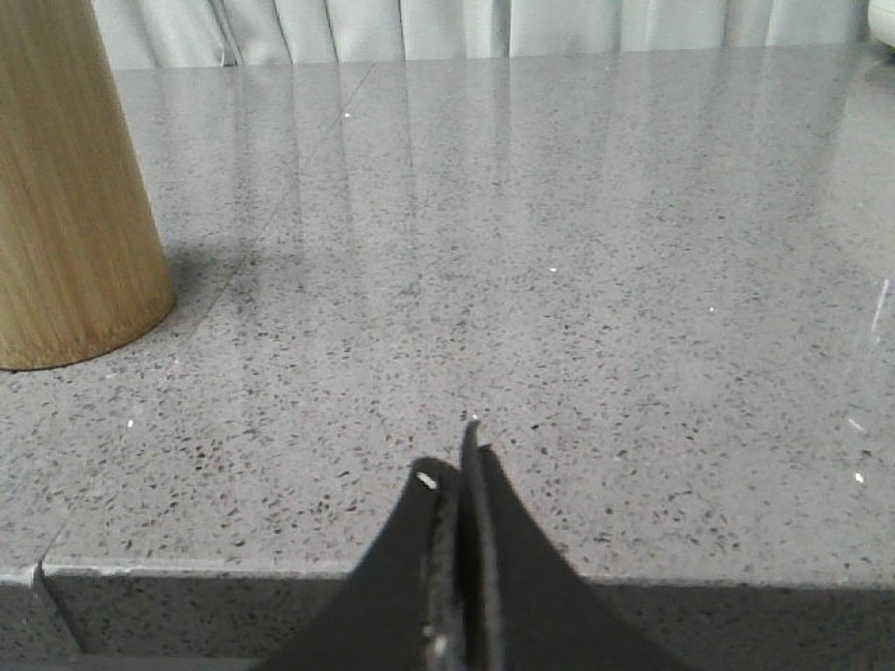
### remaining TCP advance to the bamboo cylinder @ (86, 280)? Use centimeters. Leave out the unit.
14.4

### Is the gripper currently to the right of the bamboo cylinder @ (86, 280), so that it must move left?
Yes

